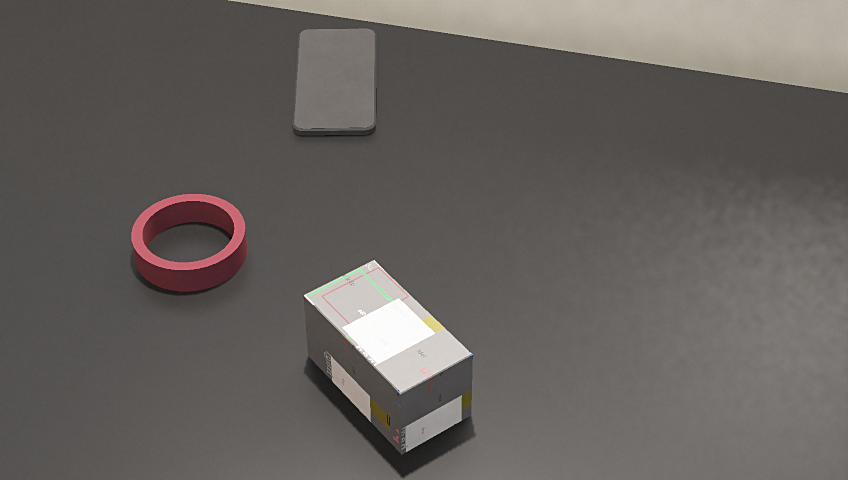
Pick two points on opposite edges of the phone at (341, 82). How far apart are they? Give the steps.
True size: about 7.5 cm
Endpoints: (295, 81), (375, 83)
Size in the image = sqrt((375 - 295)^2 + (83 - 81)^2) = 80 px
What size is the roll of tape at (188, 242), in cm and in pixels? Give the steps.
True size: about 9.2 cm
Endpoints: (133, 249), (245, 235)
Size in the image = sqrt((245 - 133)^2 + (249 - 235)^2) = 113 px
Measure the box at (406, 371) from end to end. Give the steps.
True size: about 14.5 cm
Endpoints: (324, 285), (455, 423)
Size in the image = sqrt((455 - 324)^2 + (423 - 285)^2) = 190 px
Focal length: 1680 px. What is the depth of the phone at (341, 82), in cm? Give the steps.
Distance from the camera = focal length * true size / size in the image = 1680 * 7.5 / 80 = 157.5 cm
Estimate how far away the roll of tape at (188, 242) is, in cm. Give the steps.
Distance from the camera = focal length * true size / size in the image = 1680 * 9.2 / 113 = 136.8 cm
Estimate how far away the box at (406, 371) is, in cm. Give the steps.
Distance from the camera = focal length * true size / size in the image = 1680 * 14.5 / 190 = 128.2 cm
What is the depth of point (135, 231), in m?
1.387
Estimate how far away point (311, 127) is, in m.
1.513
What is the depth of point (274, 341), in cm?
132.7
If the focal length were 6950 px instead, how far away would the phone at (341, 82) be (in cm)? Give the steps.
Distance from the camera = focal length * true size / size in the image = 6950 * 7.5 / 80 = 651.6 cm
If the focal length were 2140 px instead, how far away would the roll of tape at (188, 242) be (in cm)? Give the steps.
Distance from the camera = focal length * true size / size in the image = 2140 * 9.2 / 113 = 174.2 cm
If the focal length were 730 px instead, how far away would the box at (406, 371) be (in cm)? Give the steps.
Distance from the camera = focal length * true size / size in the image = 730 * 14.5 / 190 = 55.7 cm
